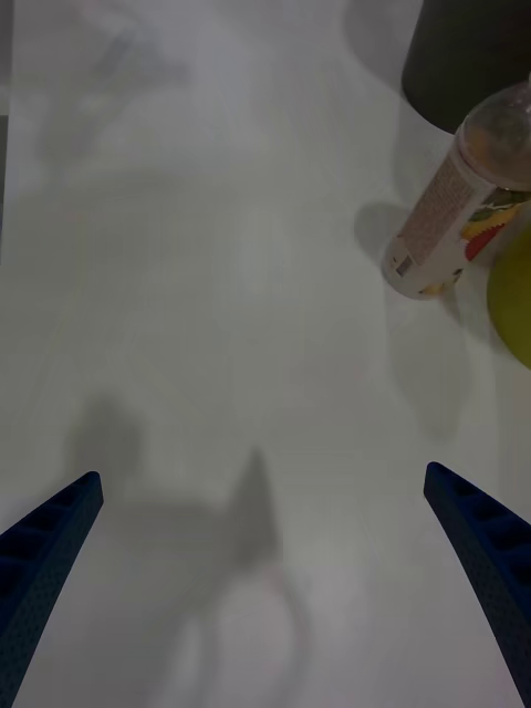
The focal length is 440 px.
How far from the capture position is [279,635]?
28.4 centimetres

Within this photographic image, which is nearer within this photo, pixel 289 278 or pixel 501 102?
pixel 501 102

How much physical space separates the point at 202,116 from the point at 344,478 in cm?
37.6

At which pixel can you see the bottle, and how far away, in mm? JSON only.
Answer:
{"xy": [460, 209], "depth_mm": 288}

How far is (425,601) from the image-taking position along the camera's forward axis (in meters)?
0.304

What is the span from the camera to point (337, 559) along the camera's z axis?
1.006 ft

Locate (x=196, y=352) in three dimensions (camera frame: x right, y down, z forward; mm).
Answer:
(-51, -4, 348)

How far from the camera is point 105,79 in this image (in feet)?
1.457

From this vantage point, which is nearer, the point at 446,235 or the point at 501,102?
the point at 501,102

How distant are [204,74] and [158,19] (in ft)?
0.322

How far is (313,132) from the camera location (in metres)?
0.452

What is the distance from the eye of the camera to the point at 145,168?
408mm

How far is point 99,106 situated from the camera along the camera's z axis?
1.409ft

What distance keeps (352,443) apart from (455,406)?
0.096m

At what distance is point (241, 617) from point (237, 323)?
21.5 centimetres

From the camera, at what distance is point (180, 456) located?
1.041ft

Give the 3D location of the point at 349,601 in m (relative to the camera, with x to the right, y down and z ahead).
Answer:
(0.061, 0.169, 0.298)

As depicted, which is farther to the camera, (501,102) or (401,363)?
(401,363)
